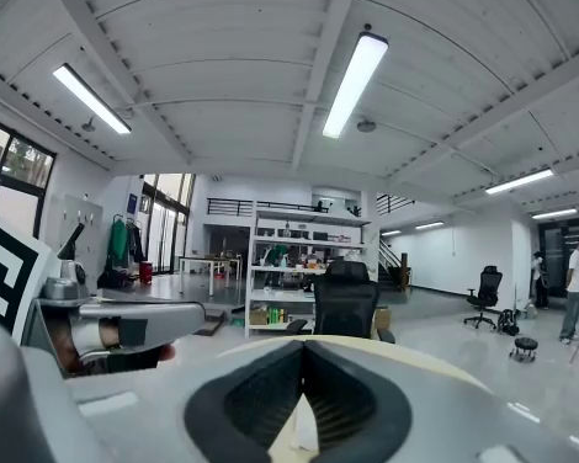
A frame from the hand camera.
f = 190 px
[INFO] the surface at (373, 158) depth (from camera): 2807 millimeters
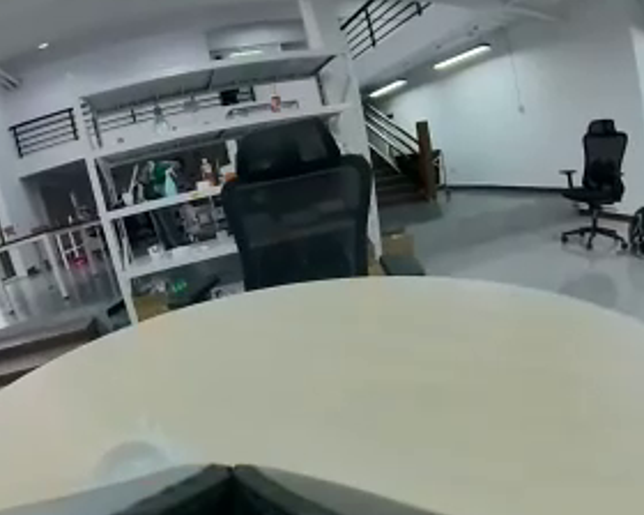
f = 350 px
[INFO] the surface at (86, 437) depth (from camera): 317 millimeters
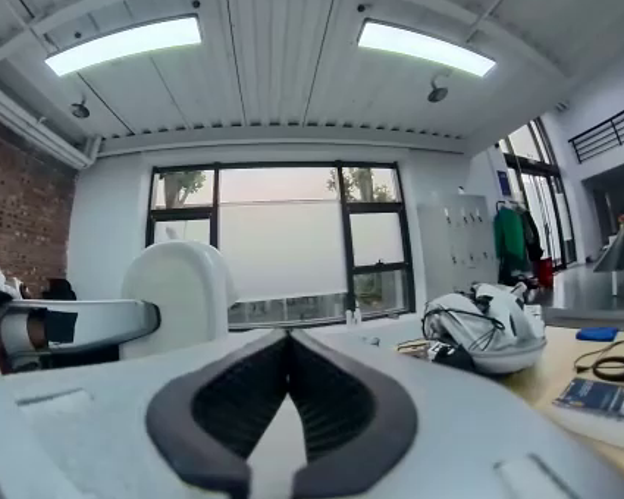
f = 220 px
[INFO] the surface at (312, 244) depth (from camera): 2742 millimeters
